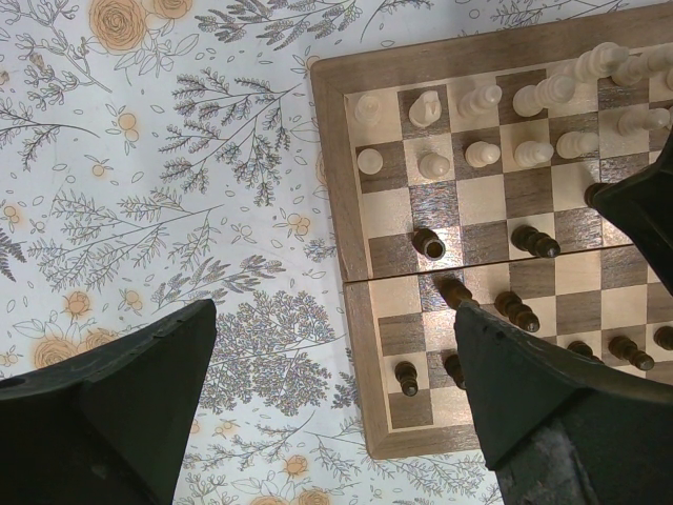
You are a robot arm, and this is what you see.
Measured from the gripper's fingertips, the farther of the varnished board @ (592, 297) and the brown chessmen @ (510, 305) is the varnished board.
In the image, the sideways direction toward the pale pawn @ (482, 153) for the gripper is right.
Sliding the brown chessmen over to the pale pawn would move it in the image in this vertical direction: up.
